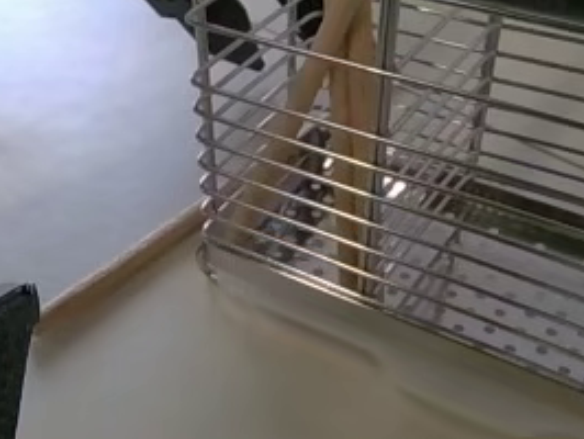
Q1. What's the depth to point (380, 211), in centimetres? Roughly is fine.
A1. About 31 centimetres.

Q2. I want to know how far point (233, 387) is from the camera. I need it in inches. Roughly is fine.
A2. About 11 inches from the camera.

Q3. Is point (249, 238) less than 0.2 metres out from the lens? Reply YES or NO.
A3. NO.

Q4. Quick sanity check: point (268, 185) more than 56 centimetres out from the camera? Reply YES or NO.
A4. NO.

